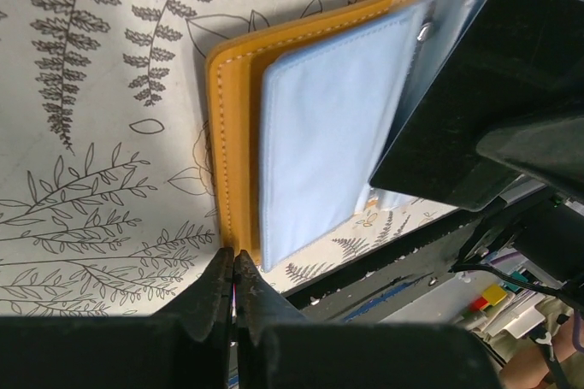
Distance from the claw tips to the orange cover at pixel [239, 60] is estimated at 8.1 cm.
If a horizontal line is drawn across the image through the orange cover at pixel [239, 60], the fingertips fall below it.
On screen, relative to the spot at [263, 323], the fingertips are higher.
